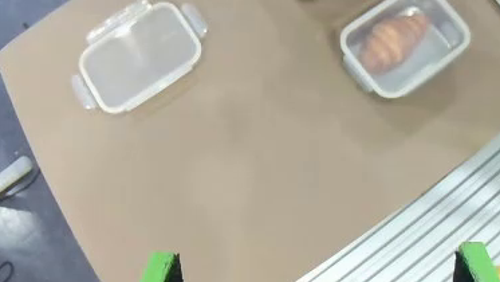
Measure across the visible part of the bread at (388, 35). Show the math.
Actual size: about 7.3 cm
Edge pixels: (377, 23), (409, 56)
Apparent size = sqrt((409 - 377)^2 + (56 - 23)^2) = 46 px
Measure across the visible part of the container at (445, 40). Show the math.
Actual size: about 14.1 cm
Edge pixels: (378, 4), (428, 79)
Apparent size = sqrt((428 - 378)^2 + (79 - 4)^2) = 90 px
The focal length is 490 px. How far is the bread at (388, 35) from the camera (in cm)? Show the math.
Distance from the camera = focal length * actual size / apparent size = 490 * 7.3 / 46 = 77.8 cm
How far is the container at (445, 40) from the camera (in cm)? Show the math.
Distance from the camera = focal length * actual size / apparent size = 490 * 14.1 / 90 = 76.8 cm
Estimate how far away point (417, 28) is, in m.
0.769
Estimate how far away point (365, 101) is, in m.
0.753
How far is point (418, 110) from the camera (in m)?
0.757
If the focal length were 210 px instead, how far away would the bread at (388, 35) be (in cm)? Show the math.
Distance from the camera = focal length * actual size / apparent size = 210 * 7.3 / 46 = 33.3 cm
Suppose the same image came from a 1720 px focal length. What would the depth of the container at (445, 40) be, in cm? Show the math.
Distance from the camera = focal length * actual size / apparent size = 1720 * 14.1 / 90 = 269.5 cm
